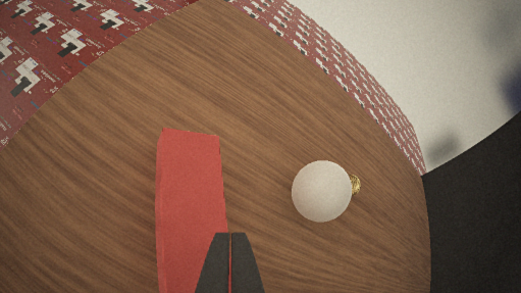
(1) Along the gripper's pointing direction, would the bulb lie beyond a 30 millimeters advance?
Solution: Yes
(2) Which way, and how far, should the hand shift sideways to be centered on the block near (x=187, y=209) (millimetres)? Positive means right.
Solution: -27
(3) Side offset from my fingertips to the bulb (millimetres)? Positive means right.
Solution: +76
(4) how to center the jaws on the surface at (x=90, y=71)? left or right, up or down, how much
Answer in millimetres. Count right and down as positive.
Solution: [-134, -88]
(5) Is the surface at (x=348, y=181) right of the gripper or left of it?
Solution: right
(6) Vertically, in the tool's frame, how far is it from the tool tip's line to the surface at (x=138, y=171) (millimetres)? Count down as positive.
Solution: -9
(7) Am I to the right of the surface at (x=138, y=171), meaning I should slide left?
Solution: Yes
(8) Suppose you drive the end effector forward by 40 millimeters. Would you still come up short of the block near (x=187, y=209)?
Solution: No
